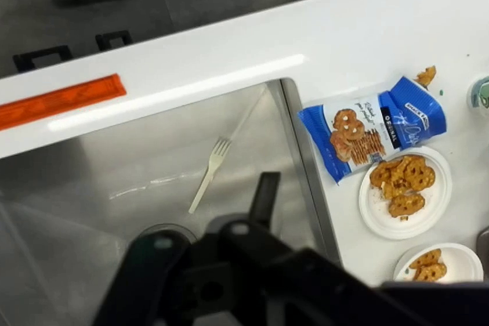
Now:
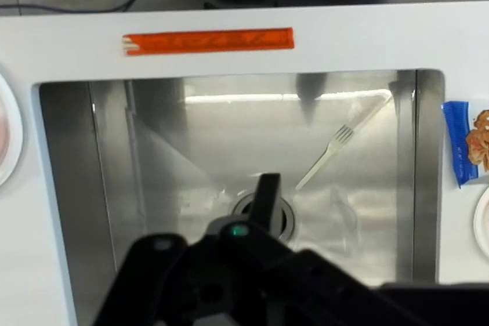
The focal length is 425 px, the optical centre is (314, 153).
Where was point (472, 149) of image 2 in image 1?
[338, 148]
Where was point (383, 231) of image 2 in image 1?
[289, 224]
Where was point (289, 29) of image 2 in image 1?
[114, 76]
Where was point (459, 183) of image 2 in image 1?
[335, 180]
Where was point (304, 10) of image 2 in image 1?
[124, 51]
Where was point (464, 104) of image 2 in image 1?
[319, 107]
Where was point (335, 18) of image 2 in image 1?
[162, 51]
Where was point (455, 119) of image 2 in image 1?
[315, 124]
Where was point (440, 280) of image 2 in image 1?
[345, 267]
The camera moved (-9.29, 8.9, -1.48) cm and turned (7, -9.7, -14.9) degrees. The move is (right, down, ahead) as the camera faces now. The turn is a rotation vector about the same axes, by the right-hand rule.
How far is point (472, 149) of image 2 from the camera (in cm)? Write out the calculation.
In image 1: (338, 148)
Lens distortion: small
Corrected for the turn = (338, 148) rotated by (-7, 9.7, 14.9) degrees = (405, 216)
Shift in x = 405 - 472 = -67 px
Pixels from centre = 405 - 314 = 91 px
Depth = (focal length · move right - pixels from centre · move ahead) / shift = (425 · (-9.29) - 91 · (-1.48)) / (-67) = (-3948.25 - (-134.68)) / (-67) = -3813.57 / (-67) = 56.9 cm
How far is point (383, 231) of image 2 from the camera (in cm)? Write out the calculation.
In image 1: (289, 224)
Lens distortion: small
Corrected for the turn = (289, 224) rotated by (-7, 9.7, 14.9) degrees = (336, 279)
Shift in y = 279 - 231 = 48 px
Pixels from centre = 279 - 153 = 126 px
Depth = (focal length · move down - pixels from centre · move ahead) / shift = (425 · 8.9 - 126 · (-1.48)) / 48 = (3782.5 - (-186.48)) / 48 = 3968.98 / 48 = 82.7 cm
